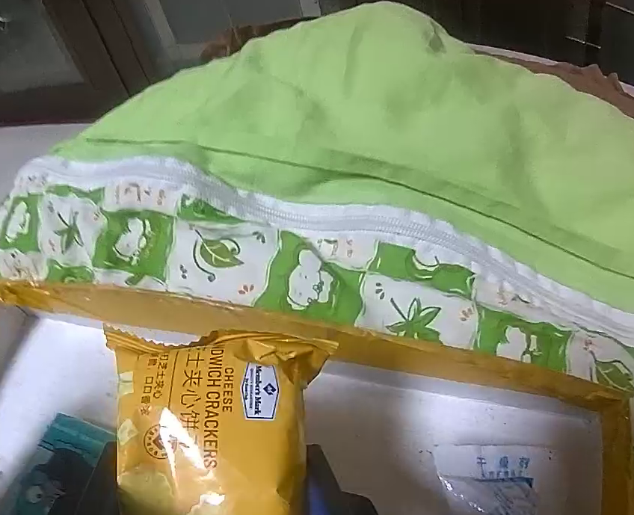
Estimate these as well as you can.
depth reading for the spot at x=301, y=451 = 0.098 metres
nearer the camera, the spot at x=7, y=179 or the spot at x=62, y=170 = the spot at x=62, y=170
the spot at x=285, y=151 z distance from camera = 0.219 metres
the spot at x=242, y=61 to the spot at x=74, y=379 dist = 0.208 metres
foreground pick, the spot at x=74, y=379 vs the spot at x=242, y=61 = the spot at x=74, y=379
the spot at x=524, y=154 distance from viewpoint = 0.218 metres
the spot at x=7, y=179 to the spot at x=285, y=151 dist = 1.366 metres
